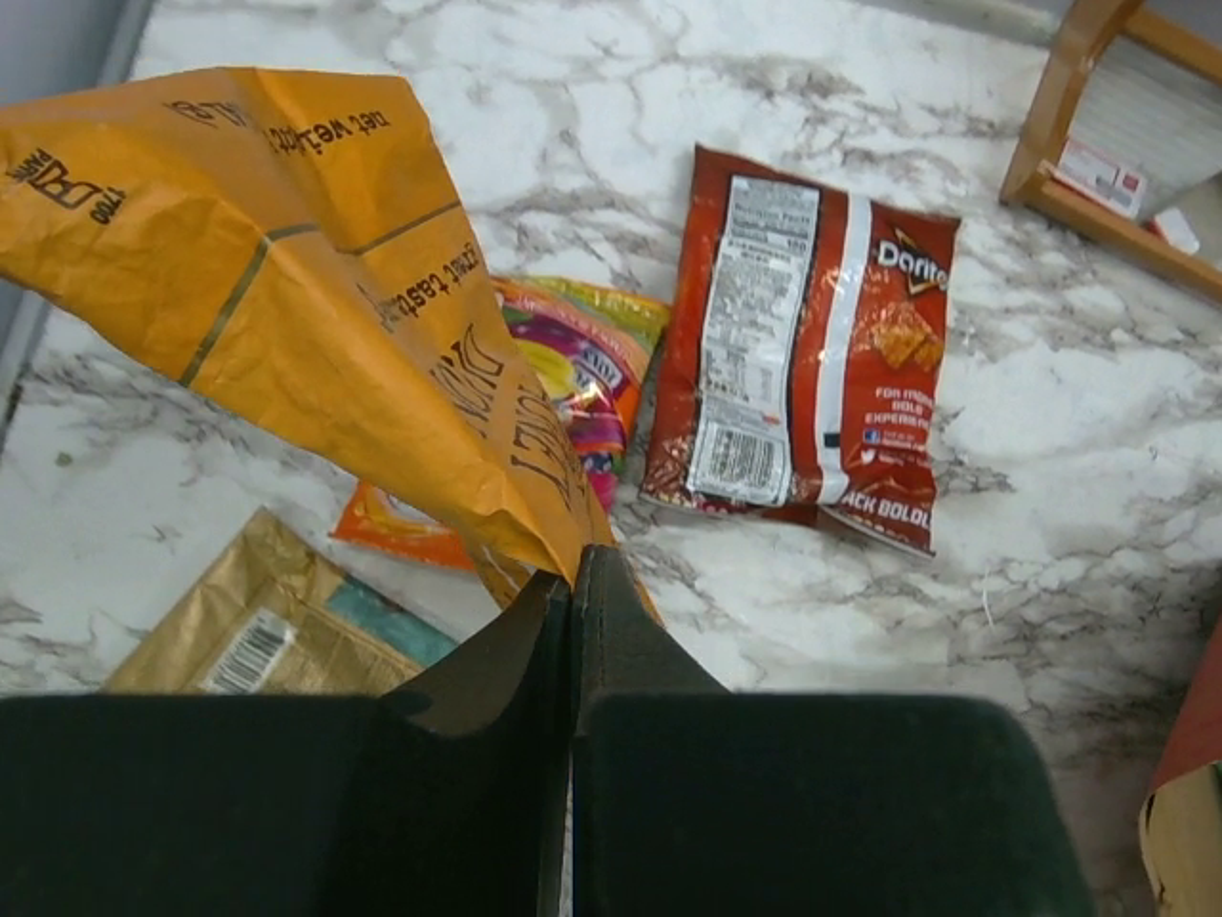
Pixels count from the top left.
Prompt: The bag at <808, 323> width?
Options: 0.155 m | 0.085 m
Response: 0.155 m

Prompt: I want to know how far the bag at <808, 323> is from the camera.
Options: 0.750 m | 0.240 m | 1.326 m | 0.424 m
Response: 0.424 m

